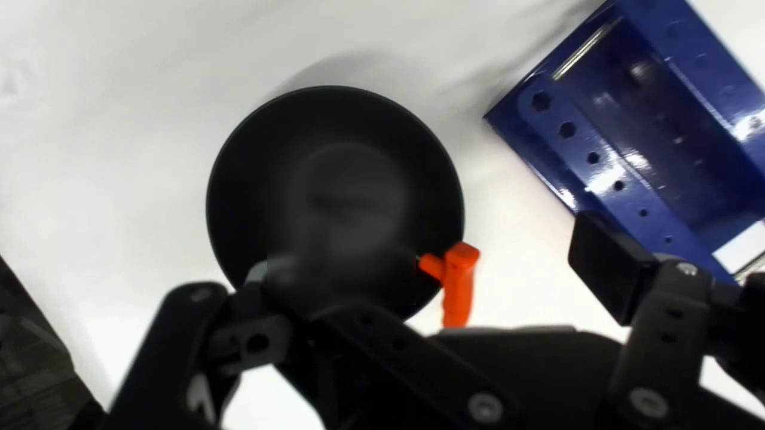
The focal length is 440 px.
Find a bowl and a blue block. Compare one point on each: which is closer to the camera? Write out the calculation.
Bowl: pixel (340, 179), depth ≈ 37.3 cm
Blue block: pixel (645, 137), depth ≈ 33.1 cm
Compare the depths: 33.1 < 37.3
Closer to the camera: blue block
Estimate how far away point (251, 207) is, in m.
0.365
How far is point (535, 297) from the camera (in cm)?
39.5
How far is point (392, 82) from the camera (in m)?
0.371
